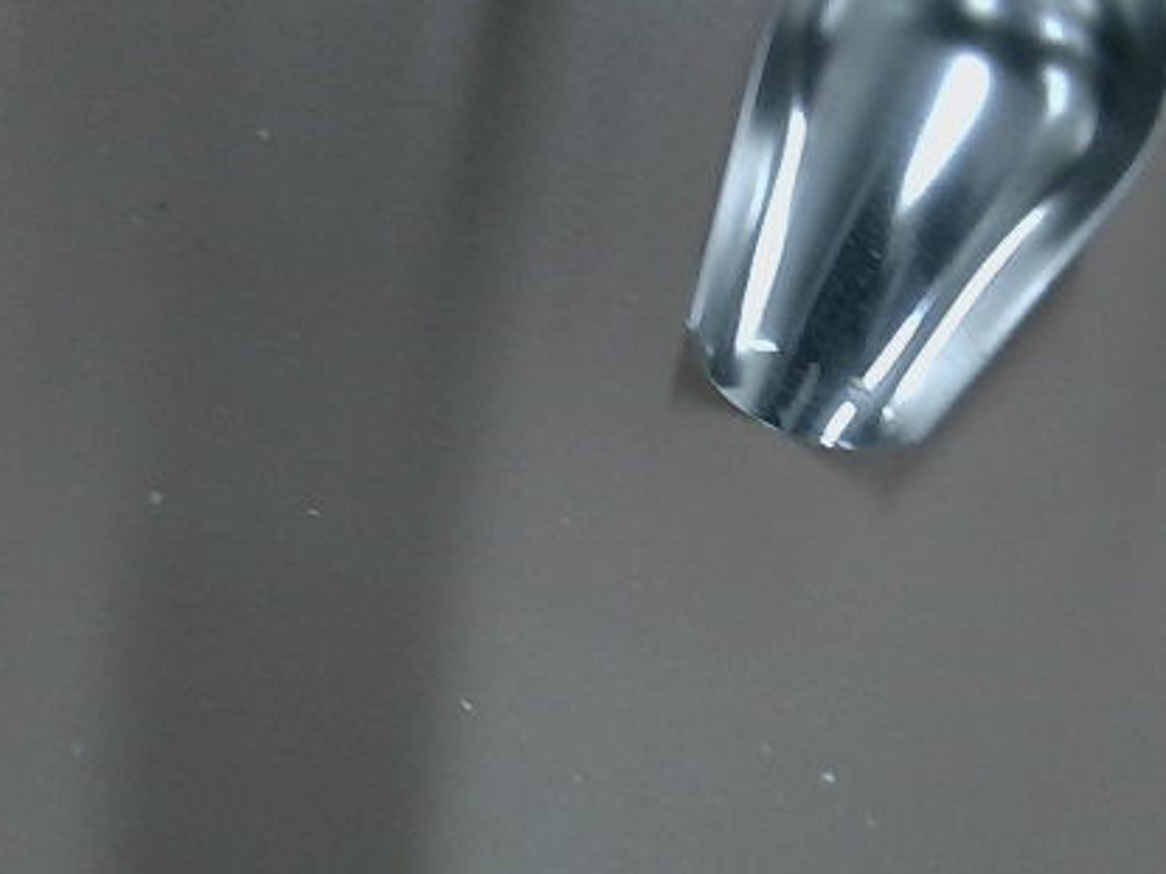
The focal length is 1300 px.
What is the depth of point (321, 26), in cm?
34.8
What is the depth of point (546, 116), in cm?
35.0
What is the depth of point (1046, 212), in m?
0.33
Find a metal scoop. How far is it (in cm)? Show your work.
Location: (962, 74)
Endpoints: (758, 68), (1103, 219)
Size in the image = √((1103 - 758)² + (219 - 68)²) = 377 px
Actual size ≈ 9.4 cm
Distance = focal length · actual size / size in the image = 1300 · 9.4 / 377 = 32.4 cm
